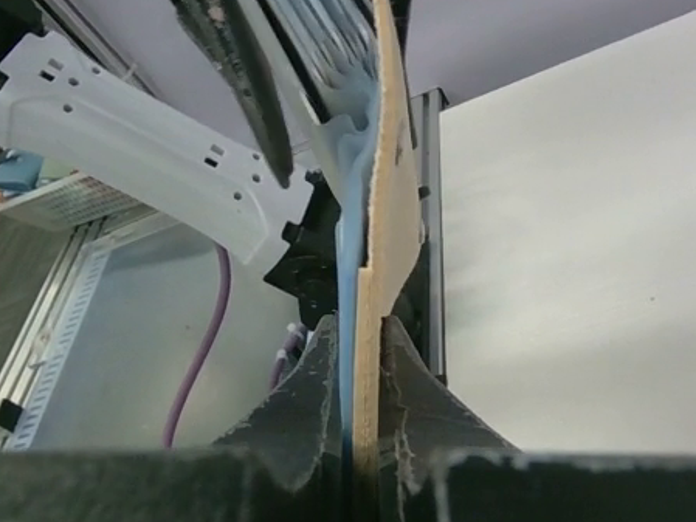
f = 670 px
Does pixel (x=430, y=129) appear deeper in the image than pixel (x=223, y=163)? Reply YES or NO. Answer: YES
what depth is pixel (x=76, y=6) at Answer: 27.8 inches
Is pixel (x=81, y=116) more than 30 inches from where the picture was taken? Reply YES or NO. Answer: NO
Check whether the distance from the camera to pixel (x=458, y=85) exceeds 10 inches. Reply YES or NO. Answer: YES
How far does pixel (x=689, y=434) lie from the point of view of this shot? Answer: 14.8 inches
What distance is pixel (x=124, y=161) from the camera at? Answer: 16.0 inches
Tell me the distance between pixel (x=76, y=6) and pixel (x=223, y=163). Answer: 16.1 inches
